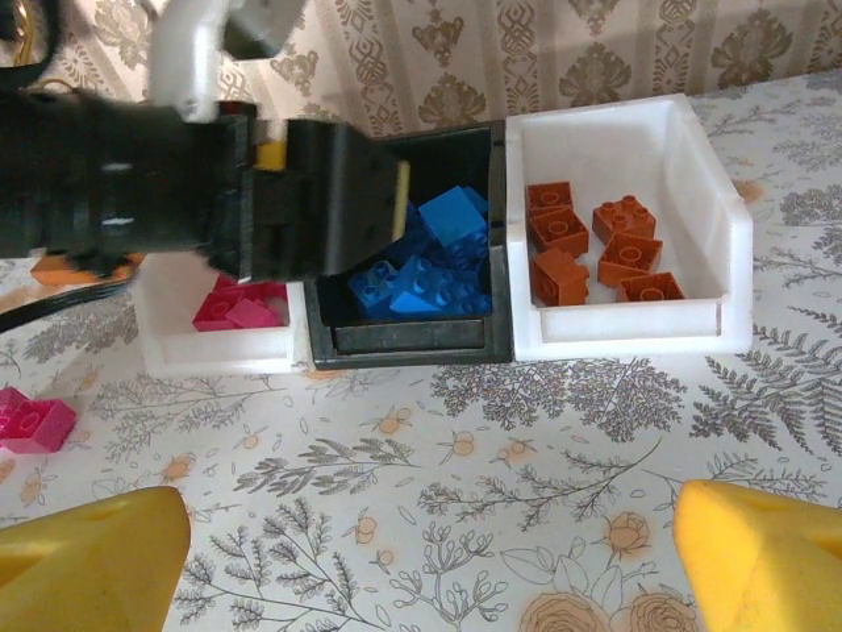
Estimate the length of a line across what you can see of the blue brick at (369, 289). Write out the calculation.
True size ≈ 2.6 cm
Endpoints: (351, 289), (391, 289)
Size in pixels = 391 - 351 = 40 px
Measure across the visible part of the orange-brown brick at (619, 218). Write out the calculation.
True size ≈ 3.9 cm
Endpoints: (593, 221), (651, 215)
Size in pixels = sqrt((651 - 593)^2 + (221 - 215)^2) = 58 px
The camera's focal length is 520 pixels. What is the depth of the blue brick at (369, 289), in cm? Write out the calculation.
Depth = focal length * true size / size in pixels = 520 * 2.6 / 40 = 33.8 cm
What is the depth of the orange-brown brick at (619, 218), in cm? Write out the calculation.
Depth = focal length * true size / size in pixels = 520 * 3.9 / 58 = 35.0 cm
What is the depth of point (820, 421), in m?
0.255
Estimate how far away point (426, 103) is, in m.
0.520
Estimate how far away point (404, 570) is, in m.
0.249
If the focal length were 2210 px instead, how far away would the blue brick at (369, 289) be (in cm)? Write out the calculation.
Depth = focal length * true size / size in pixels = 2210 * 2.6 / 40 = 143.7 cm
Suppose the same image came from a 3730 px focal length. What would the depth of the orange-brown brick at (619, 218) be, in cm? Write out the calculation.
Depth = focal length * true size / size in pixels = 3730 * 3.9 / 58 = 250.8 cm
